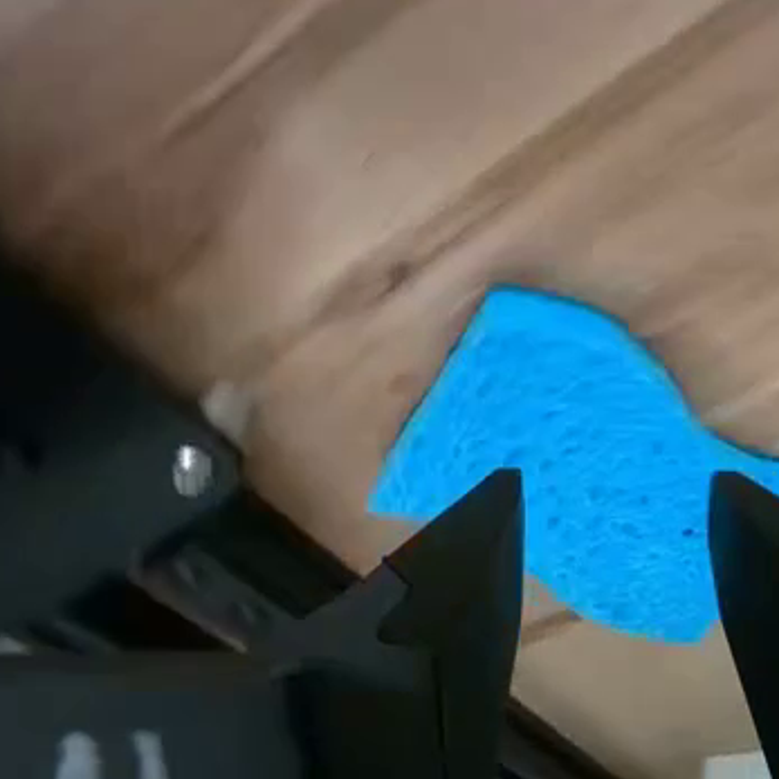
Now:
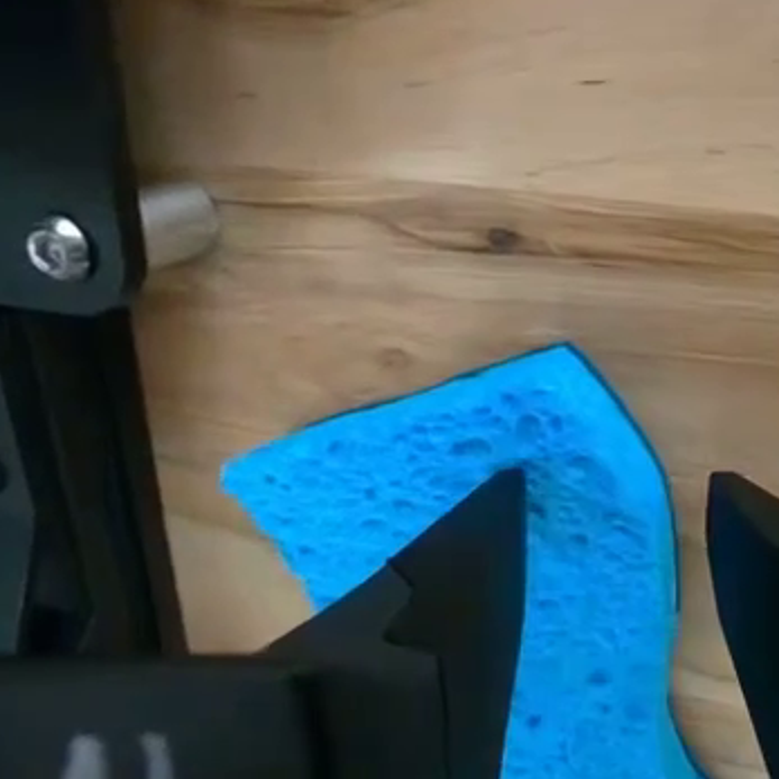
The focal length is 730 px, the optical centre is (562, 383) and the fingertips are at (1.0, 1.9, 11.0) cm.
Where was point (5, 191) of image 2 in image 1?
[140, 462]
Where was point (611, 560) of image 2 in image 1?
[609, 381]
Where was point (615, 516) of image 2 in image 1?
[594, 357]
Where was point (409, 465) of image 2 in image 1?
[464, 420]
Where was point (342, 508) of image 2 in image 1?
[448, 472]
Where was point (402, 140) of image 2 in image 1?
[304, 266]
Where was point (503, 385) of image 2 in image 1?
[476, 338]
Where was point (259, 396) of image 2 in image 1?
[349, 461]
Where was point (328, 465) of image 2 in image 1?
[421, 457]
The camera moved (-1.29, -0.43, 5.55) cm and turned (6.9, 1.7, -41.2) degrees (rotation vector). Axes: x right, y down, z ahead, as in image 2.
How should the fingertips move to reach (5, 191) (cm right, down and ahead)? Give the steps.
Same point in image 1: (140, 462)
Lens distortion: small
With the camera's turn undone = (140, 462) rotated by (-6.9, -1.7, 41.2) degrees = (138, 235)
Parallax in x = 138 - 5 = 133 px
Pixels from centre = 138 - 562 = -424 px
Depth = (focal length * move right - pixels from centre * move ahead) / parallax = (730 * (-1.29) - (-424) * 5.55) / 133 = (-941.7 - (-2353.2)) / 133 = 1411.5 / 133 = 10.6 cm
Right of the camera = (x - centre x) * depth / focal length = (5 - 562) * 10.6 / 730 = -8.1 cm
Down from the camera = (y - centre y) * depth / focal length = (191 - 383) * 10.6 / 730 = -2.8 cm
Offset = (right, down, depth) - fingertips = (-8.1, -2.8, 10.6) - (1.0, 1.9, 11.0) = (-9.1, -4.7, -0.4) cm
Between the fingers? no
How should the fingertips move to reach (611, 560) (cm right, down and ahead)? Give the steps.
Same point in image 1: (609, 381)
Lens distortion: small
With the camera's turn undone = (609, 381) rotated by (-6.9, -1.7, 41.2) degrees = (549, 486)
Parallax in y = 486 - 560 = -74 px
Pixels from centre = 486 - 383 = 103 px
Depth = (focal length * move down - pixels from centre * move ahead) / parallax = (730 * (-0.43) - 103 * 5.55) / (-74) = (-313.9 - 571.65) / (-74) = -885.55 / (-74) = 12.0 cm
Right of the camera = (x - centre x) * depth / focal length = (611 - 562) * 12.0 / 730 = 0.8 cm
Down from the camera = (y - centre y) * depth / focal length = (560 - 383) * 12.0 / 730 = 2.9 cm
Offset = (right, down, depth) - fingertips = (0.8, 2.9, 12.0) - (1.0, 1.9, 11.0) = (-0.2, 1.0, 1.0) cm
Between the fingers? maybe
